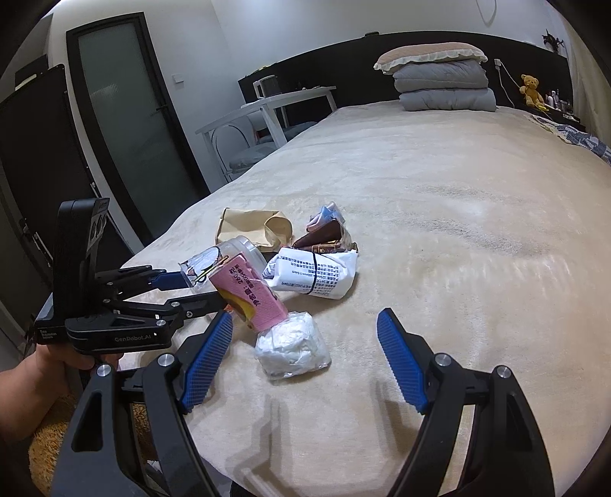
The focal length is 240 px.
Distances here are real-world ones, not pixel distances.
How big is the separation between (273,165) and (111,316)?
592mm

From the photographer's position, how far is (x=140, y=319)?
12.5 centimetres

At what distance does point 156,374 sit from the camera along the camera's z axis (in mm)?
65

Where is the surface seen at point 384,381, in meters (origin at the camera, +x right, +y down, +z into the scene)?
(0.060, 0.094, 0.147)

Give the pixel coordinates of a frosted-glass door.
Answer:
[126, 111]

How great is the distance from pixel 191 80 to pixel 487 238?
211.3 centimetres

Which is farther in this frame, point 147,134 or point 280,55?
point 280,55

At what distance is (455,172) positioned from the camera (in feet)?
1.039

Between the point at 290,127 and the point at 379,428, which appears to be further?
the point at 290,127

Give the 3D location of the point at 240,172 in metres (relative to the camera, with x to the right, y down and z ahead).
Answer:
(-0.392, -0.515, 1.382)

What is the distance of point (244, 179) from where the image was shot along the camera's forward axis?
60.0 centimetres

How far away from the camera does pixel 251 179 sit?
1.899 ft

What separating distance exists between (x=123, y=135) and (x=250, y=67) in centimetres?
137.2

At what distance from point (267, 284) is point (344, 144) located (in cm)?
59.0

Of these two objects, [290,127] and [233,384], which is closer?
[233,384]

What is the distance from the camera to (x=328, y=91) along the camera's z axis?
1510 mm

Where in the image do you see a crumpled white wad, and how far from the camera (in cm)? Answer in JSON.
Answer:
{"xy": [291, 350], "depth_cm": 15.8}

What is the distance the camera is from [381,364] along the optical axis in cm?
15.8

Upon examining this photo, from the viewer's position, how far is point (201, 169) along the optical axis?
1638mm
